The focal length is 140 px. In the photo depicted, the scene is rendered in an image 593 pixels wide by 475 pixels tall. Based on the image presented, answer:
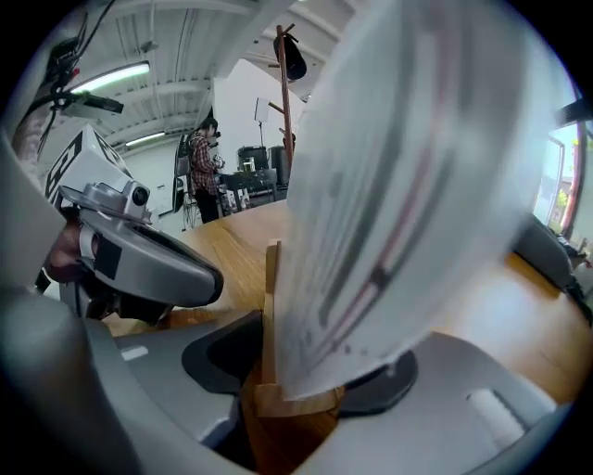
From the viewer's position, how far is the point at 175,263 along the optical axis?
0.201ft

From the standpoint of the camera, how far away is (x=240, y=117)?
6.665ft

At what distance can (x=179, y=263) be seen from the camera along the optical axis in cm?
6.3
